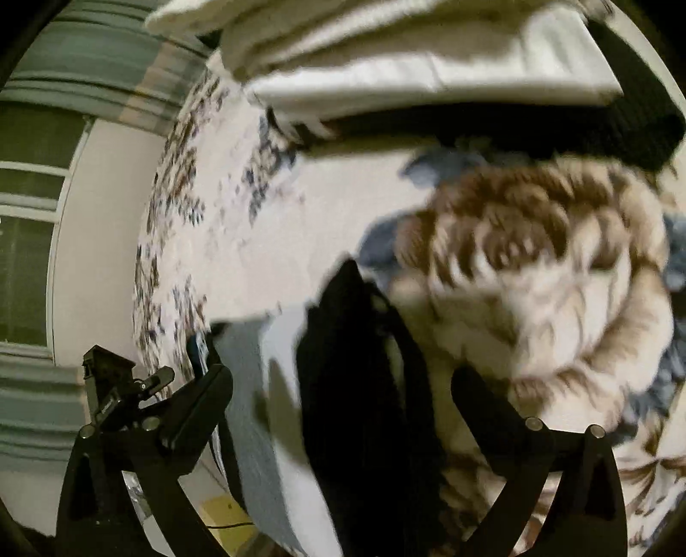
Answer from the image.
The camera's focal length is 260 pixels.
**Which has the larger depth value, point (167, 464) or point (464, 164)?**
Point (464, 164)

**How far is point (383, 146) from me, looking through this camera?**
199 mm

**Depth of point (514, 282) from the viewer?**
129 mm

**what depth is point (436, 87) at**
107 mm

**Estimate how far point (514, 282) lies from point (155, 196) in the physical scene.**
1147 mm

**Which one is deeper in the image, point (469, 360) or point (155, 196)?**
Point (155, 196)

